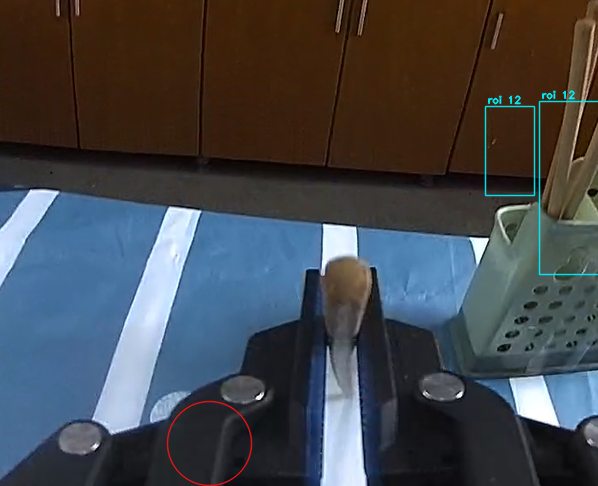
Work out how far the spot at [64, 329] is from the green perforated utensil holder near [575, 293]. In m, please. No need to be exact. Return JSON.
{"value_m": 0.3}
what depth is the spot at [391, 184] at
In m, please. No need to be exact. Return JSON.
{"value_m": 1.7}
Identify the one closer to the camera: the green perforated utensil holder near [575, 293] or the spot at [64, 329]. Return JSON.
{"value": "green perforated utensil holder near [575, 293]"}
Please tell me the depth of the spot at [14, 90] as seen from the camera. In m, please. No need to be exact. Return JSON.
{"value_m": 1.4}
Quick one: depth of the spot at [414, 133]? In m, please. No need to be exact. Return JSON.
{"value_m": 1.6}
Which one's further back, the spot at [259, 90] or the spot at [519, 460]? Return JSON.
{"value": "spot at [259, 90]"}
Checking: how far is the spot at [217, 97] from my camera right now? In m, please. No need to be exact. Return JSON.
{"value_m": 1.5}
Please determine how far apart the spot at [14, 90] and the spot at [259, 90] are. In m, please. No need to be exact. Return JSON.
{"value_m": 0.8}
